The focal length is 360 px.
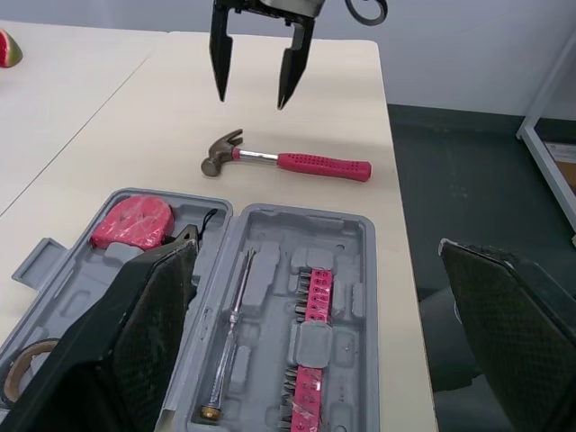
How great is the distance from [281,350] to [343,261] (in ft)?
0.29

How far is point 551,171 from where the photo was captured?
54.00 inches

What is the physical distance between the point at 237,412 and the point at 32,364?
0.454 feet

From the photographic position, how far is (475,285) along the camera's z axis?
84 millimetres

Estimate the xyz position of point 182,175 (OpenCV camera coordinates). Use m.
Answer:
(-0.116, -0.044, 0.385)

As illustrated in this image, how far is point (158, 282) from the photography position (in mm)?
73

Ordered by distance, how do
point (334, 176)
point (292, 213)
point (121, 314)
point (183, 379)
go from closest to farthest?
1. point (121, 314)
2. point (183, 379)
3. point (292, 213)
4. point (334, 176)

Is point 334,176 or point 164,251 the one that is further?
point 334,176

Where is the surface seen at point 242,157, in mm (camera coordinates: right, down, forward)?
(-53, -66, 403)

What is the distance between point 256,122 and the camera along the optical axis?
0.46 meters

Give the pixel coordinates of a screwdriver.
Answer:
(223,367)

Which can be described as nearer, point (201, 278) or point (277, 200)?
point (201, 278)

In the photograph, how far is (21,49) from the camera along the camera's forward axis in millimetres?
605

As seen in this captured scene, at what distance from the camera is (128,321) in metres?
0.06

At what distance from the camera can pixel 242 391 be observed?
227 millimetres

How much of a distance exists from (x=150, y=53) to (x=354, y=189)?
17.97 inches

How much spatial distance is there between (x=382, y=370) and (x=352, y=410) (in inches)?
1.49

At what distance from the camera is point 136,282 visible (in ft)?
0.23
